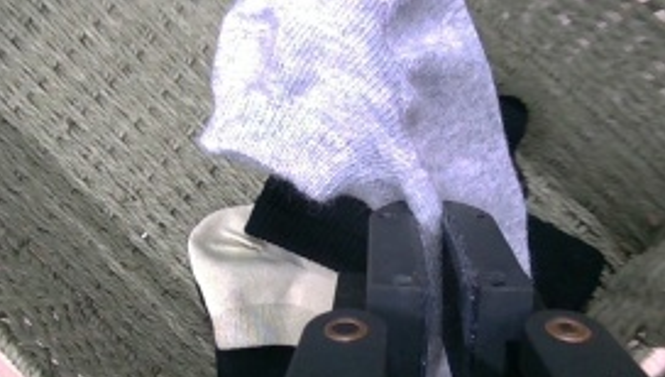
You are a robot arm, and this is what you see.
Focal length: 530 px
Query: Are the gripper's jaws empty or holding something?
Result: They are holding a piece of light fabric pinched between them.
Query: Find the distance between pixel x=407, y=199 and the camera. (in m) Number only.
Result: 0.113
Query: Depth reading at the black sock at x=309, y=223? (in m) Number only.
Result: 0.246
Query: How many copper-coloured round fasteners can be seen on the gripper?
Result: Two
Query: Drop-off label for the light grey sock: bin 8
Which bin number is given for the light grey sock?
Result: Bin 8
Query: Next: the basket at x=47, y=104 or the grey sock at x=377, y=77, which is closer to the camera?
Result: grey sock
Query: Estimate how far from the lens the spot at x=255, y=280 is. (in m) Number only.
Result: 0.240
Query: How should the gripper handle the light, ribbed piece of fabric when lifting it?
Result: Keep a firm pinch on the fabric and lift it slowly so it doesn't slip or snag.
